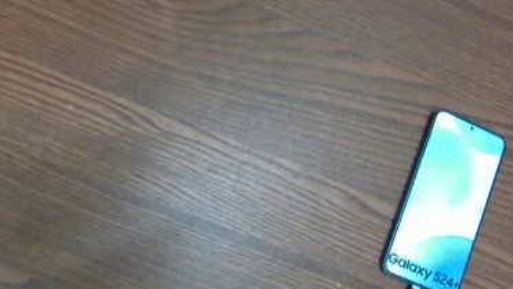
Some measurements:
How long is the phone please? about 0.155 metres
